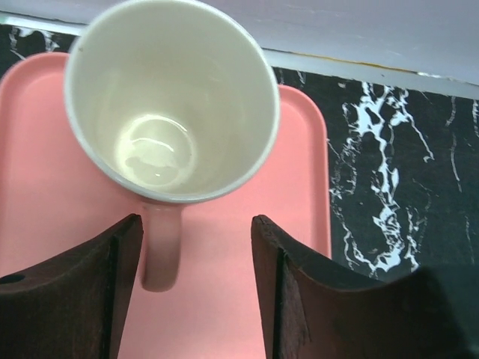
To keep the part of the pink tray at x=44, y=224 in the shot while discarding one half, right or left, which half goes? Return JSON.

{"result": "right"}

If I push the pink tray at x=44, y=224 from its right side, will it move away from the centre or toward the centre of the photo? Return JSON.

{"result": "away from the centre"}

